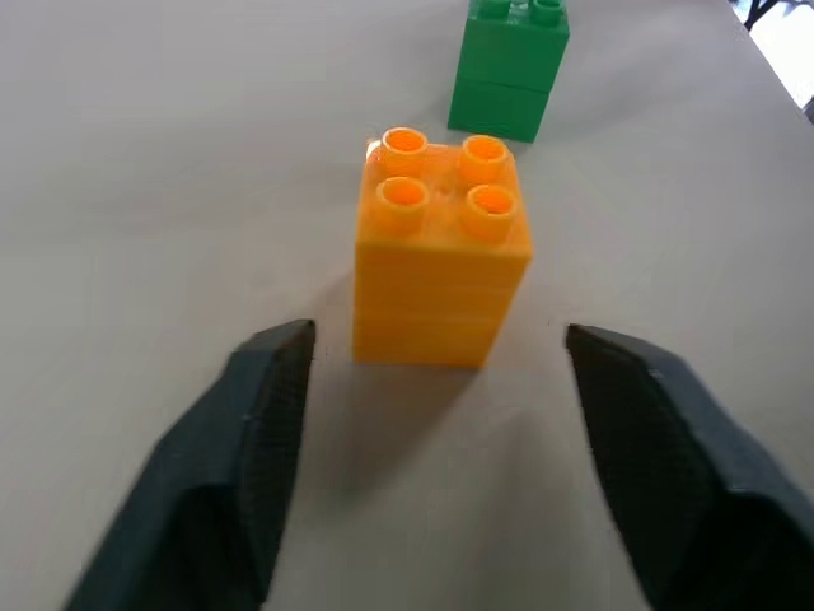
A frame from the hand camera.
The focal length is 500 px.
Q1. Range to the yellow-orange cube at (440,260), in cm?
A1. 8.8 cm

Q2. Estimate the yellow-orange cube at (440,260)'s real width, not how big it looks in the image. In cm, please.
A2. 3.0 cm

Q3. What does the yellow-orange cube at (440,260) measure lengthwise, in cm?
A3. 4.6 cm

